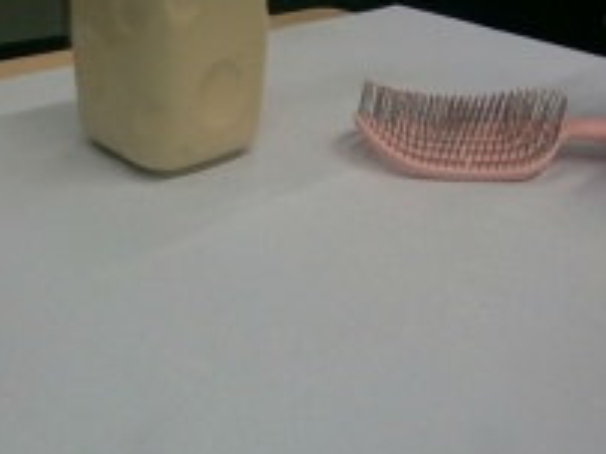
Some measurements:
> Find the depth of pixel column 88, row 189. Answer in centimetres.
31.3 centimetres
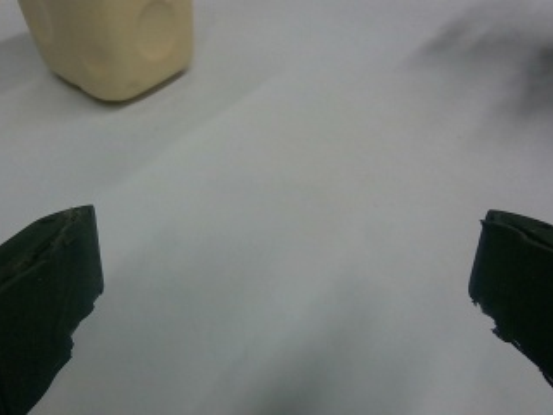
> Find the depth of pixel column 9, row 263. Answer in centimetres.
5.9 centimetres
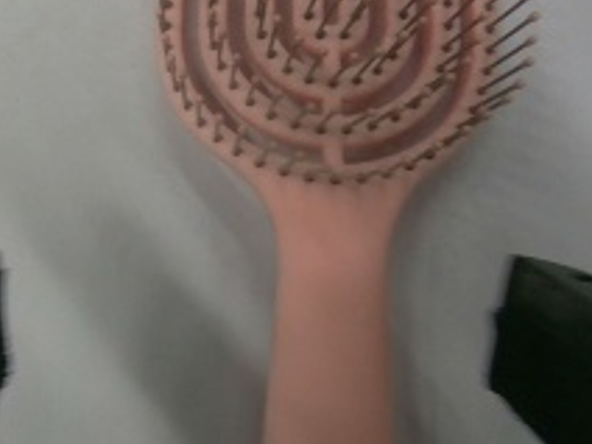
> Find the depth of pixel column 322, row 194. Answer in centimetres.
11.7 centimetres
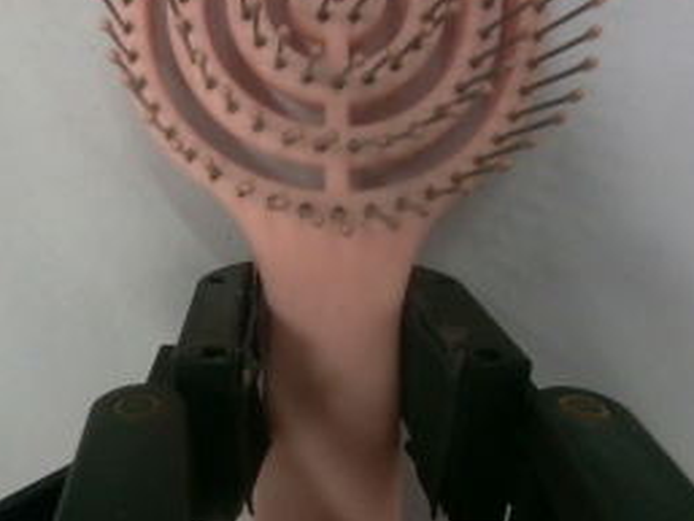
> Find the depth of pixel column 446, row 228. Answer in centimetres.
10.9 centimetres
